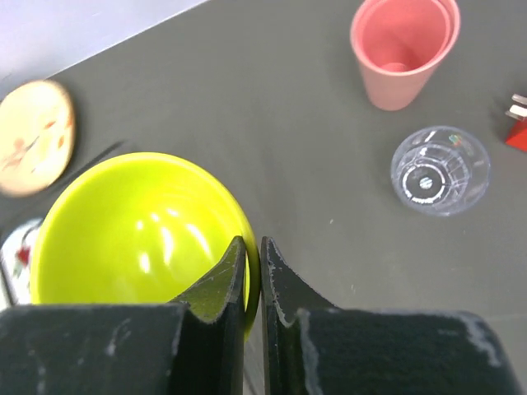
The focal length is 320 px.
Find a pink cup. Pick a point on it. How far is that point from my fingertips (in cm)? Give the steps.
Where the fingertips would meet: at (255, 244), depth ~ 14.9 cm
Pink cup: at (401, 37), depth ~ 34.0 cm
Forward = object depth - fingertip depth = 34.0 - 14.9 = 19.1 cm
Right of the fingertips ~ 15.1 cm
Down from the fingertips ~ -19.4 cm
Straight-line distance = sqrt(forward**2 + right**2 + down**2) = sqrt(19.1**2 + 15.1**2 + (-19.4)**2) = 31.1 cm
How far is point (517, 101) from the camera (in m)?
0.358
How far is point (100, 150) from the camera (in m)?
0.529
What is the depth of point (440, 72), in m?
0.387
